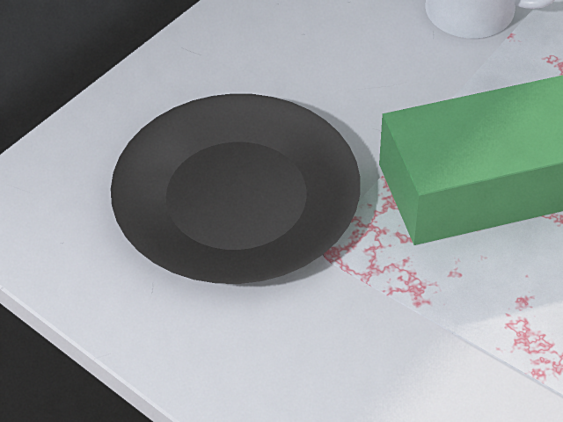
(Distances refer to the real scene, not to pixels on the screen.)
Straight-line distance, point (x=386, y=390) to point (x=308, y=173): 20.1 cm.
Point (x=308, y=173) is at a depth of 103.6 cm.
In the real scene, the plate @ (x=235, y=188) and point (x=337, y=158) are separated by 8.4 cm, point to point.
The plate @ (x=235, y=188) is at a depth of 103.0 cm.
